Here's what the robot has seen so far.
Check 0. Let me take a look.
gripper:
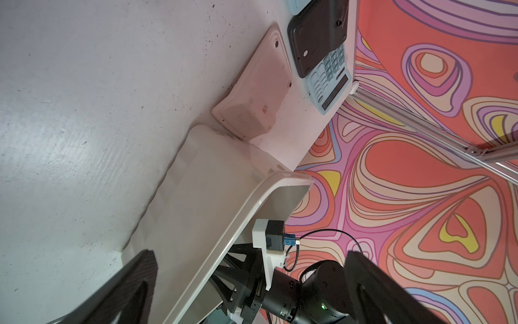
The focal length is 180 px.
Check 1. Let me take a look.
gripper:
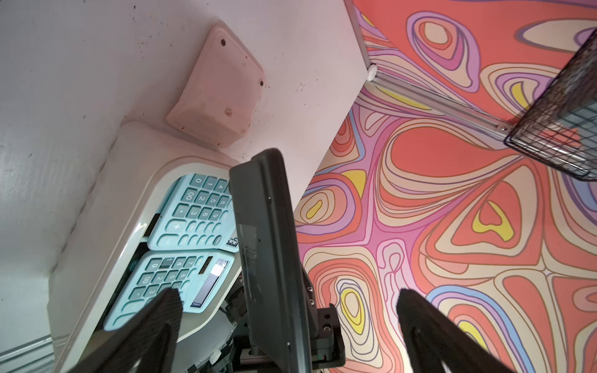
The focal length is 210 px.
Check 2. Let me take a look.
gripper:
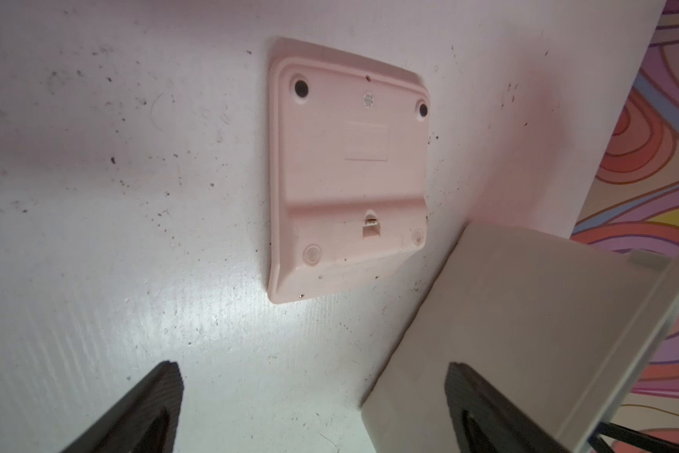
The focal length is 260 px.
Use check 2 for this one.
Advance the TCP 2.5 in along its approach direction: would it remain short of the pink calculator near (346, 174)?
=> yes
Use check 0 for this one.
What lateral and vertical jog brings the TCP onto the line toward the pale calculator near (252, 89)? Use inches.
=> Move 0 in left and 2 in up.
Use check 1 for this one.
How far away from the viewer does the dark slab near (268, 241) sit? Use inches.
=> Somewhere near 5 in.
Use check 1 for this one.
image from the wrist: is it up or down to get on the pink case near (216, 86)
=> Up, in the camera frame.
